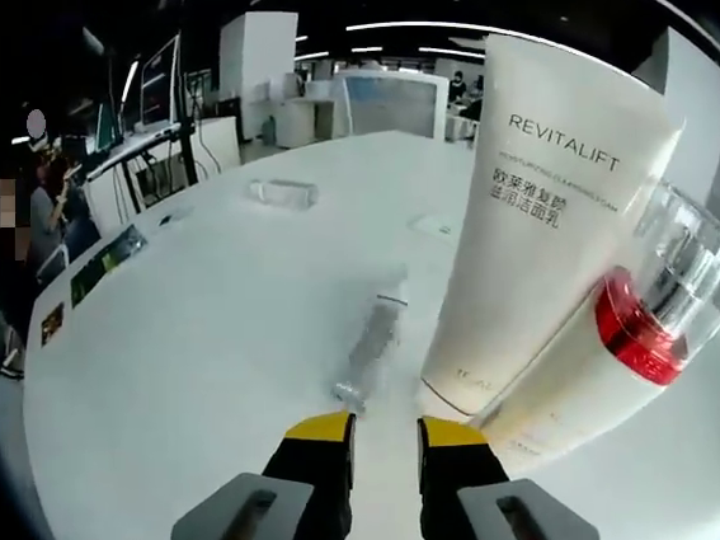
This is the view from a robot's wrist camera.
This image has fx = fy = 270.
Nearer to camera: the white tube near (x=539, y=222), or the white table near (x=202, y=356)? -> The white tube.
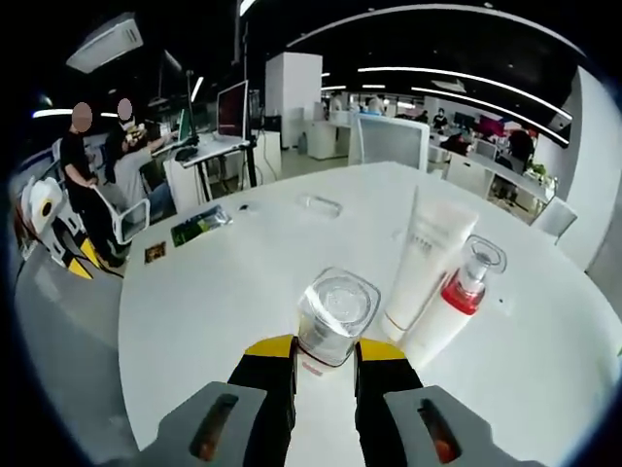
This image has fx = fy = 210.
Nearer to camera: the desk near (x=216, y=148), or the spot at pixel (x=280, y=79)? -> The desk near (x=216, y=148).
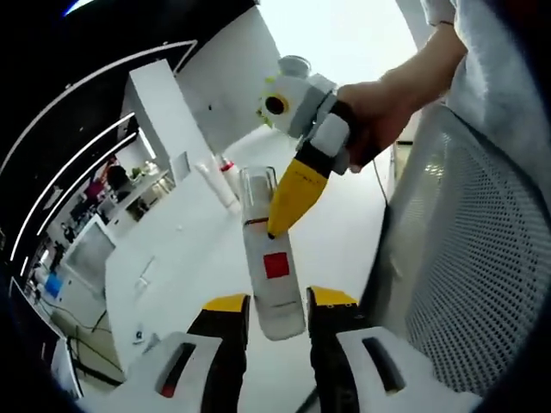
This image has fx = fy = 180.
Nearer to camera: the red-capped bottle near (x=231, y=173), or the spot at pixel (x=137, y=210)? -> The red-capped bottle near (x=231, y=173).
